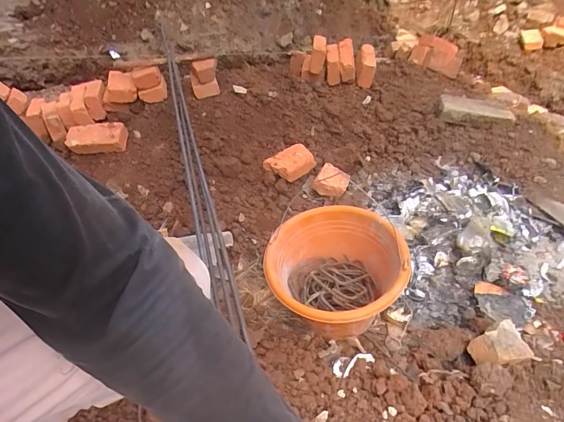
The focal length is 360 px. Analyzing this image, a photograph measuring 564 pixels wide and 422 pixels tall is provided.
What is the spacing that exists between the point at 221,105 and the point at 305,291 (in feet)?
1.97

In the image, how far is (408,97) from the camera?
1.13 meters

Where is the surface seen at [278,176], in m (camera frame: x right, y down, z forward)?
(-0.008, -0.089, 0.938)

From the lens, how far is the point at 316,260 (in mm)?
740

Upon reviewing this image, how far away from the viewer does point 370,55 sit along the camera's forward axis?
1095 millimetres

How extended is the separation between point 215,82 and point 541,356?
1008 millimetres

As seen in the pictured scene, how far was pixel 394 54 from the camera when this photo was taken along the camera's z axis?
1.39 metres

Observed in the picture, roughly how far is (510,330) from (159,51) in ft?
5.64

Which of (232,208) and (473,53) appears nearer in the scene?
(232,208)

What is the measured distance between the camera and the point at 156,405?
0.904 feet

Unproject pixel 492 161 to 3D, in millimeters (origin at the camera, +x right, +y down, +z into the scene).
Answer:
(575, -134, 979)

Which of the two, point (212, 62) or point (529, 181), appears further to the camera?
point (212, 62)

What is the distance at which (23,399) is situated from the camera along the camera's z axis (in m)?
0.28

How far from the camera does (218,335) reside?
268 millimetres

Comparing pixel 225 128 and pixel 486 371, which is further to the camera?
pixel 225 128

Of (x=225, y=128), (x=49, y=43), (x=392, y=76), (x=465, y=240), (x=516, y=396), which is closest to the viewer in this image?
(x=516, y=396)

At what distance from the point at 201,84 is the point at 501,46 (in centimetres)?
144.7

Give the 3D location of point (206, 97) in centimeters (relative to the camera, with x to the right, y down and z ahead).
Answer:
(-22.9, -34.3, 108.4)

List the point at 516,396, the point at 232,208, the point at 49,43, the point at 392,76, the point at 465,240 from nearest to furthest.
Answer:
the point at 516,396
the point at 465,240
the point at 232,208
the point at 392,76
the point at 49,43

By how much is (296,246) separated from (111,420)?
0.43 metres

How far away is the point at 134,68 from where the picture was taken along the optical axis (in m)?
1.04

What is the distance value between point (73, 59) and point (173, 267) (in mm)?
1701

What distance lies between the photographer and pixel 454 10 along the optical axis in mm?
1814
